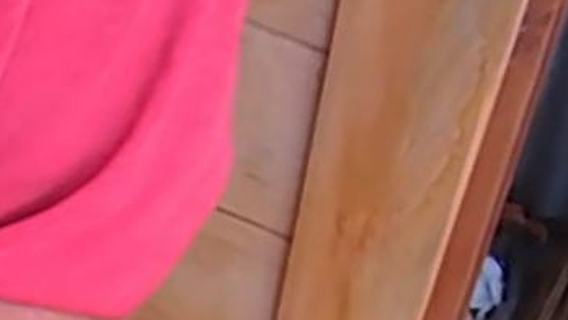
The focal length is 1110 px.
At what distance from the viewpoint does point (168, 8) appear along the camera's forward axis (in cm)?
27.8

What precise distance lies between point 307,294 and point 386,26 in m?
0.30

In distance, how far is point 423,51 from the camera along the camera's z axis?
784 millimetres

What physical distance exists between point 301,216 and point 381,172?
0.10 meters

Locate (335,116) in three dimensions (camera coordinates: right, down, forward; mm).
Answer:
(40, -33, 855)

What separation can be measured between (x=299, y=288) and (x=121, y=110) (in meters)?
0.71

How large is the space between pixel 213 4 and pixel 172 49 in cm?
1.6

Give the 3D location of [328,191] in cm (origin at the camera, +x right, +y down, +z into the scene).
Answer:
(3.7, 2.6, 90.7)

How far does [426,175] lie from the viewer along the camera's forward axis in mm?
852

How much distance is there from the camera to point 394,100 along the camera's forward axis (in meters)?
0.82

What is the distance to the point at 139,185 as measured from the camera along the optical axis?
31.7cm

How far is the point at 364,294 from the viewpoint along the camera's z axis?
3.150 ft

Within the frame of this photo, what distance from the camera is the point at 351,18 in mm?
795

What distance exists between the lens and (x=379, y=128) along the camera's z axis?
2.762 ft

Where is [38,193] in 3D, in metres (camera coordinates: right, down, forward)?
(-0.067, 0.009, 0.305)

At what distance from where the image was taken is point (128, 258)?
1.090 ft
